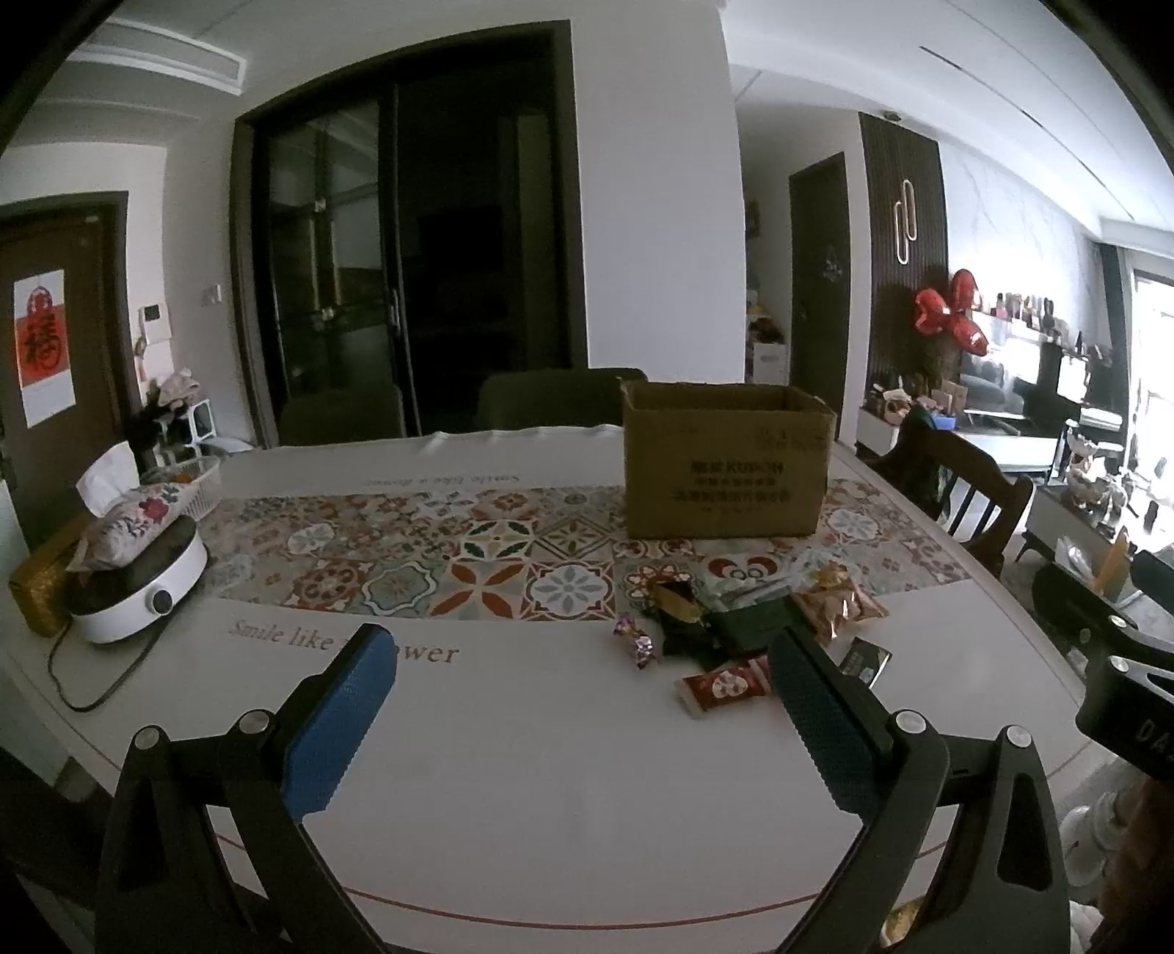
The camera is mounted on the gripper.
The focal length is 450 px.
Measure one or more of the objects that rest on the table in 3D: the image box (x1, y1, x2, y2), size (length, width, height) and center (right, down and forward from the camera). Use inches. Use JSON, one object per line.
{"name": "red candy packet", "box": [676, 660, 769, 718], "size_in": [2.6, 0.9, 0.8], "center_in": [3.9, 6.0, 11.4]}
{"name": "pink wrapped candy", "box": [613, 613, 655, 669], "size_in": [1.9, 0.7, 0.8], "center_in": [1.5, 5.2, 13.6]}

